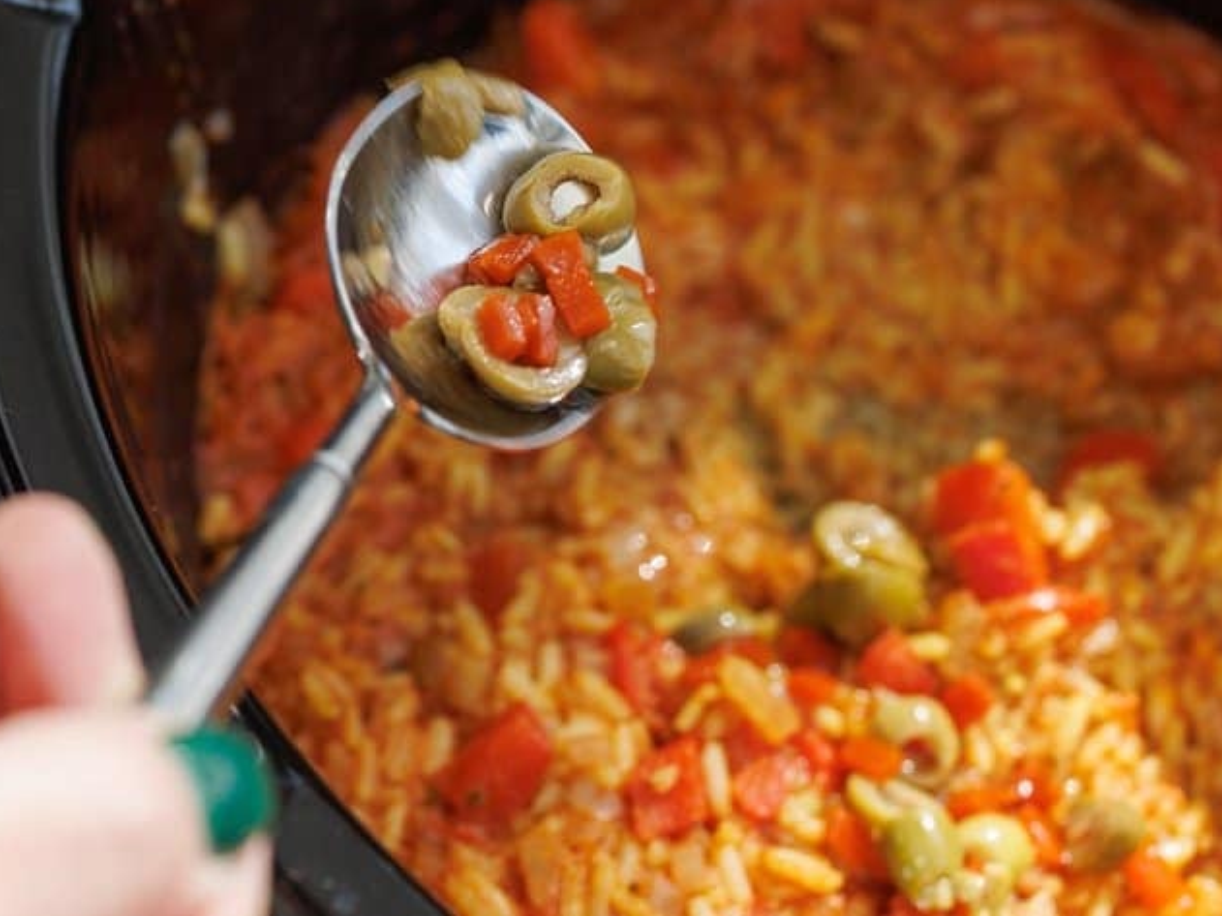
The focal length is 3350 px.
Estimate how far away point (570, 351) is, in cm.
41.1
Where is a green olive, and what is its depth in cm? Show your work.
Position in the image: (862, 576)
Edge pixels: (858, 500), (868, 640)
Span in the image = sqrt((868 - 858)^2 + (640 - 500)^2) = 140 px
True span: about 1.9 cm
Distance from the camera = focal length * true span / span in the image = 3350 * 1.9 / 140 = 45.5 cm
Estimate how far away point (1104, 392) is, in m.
0.509
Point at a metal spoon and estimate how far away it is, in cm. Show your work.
Position in the image: (374, 285)
Edge pixels: (188, 727), (523, 95)
Span in the image = sqrt((523 - 188)^2 + (727 - 95)^2) = 715 px
True span: about 8.8 cm
Distance from the camera = focal length * true span / span in the image = 3350 * 8.8 / 715 = 41.2 cm
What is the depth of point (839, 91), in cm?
54.0
